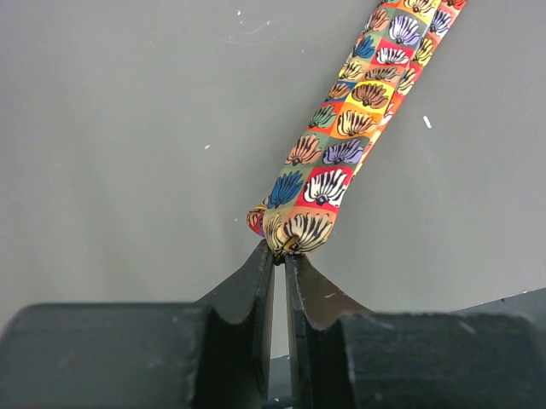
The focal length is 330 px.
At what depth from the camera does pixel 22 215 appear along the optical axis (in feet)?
0.793

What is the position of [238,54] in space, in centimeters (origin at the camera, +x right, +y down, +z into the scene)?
(-2.3, -10.5, 23.1)

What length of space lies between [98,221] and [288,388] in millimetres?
175

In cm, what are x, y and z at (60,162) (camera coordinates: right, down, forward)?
(-15.1, -3.1, 24.0)

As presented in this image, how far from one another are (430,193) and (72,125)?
0.830ft

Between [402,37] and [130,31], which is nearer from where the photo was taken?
[402,37]

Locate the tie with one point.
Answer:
[345, 145]

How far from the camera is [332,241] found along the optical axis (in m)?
0.221

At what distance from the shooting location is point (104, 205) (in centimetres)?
23.6

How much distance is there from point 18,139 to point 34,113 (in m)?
0.022

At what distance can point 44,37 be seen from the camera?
24.4cm

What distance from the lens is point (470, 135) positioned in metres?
0.215

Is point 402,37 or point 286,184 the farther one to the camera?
point 402,37

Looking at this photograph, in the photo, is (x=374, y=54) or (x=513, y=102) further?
(x=513, y=102)

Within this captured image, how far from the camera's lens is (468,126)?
216mm

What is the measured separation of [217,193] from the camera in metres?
0.229

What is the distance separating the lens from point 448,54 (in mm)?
218

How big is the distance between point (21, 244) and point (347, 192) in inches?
9.21
